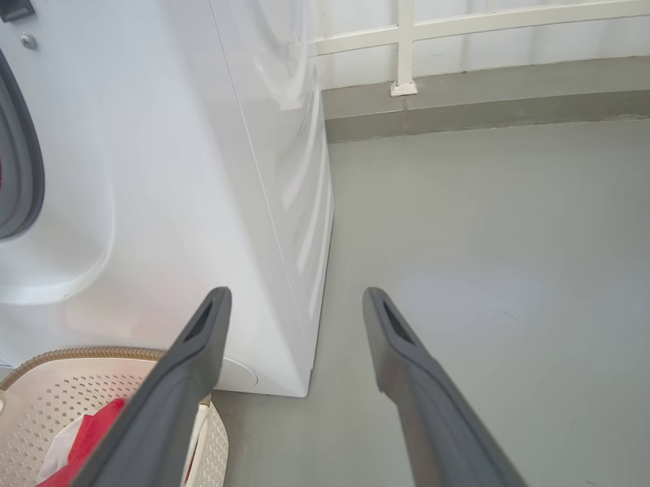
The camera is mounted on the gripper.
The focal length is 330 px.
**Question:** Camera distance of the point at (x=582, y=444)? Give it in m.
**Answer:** The point at (x=582, y=444) sits about 0.371 m away.

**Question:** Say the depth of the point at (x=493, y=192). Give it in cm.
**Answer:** Roughly 73.5 cm from the viewpoint.

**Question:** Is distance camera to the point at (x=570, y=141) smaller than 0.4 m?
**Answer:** Nope.

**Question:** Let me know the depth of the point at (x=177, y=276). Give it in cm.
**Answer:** Depth: 26.6 cm.

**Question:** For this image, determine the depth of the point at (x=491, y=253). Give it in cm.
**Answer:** It's about 60.5 cm away.

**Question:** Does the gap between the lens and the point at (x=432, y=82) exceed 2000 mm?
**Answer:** Nope.

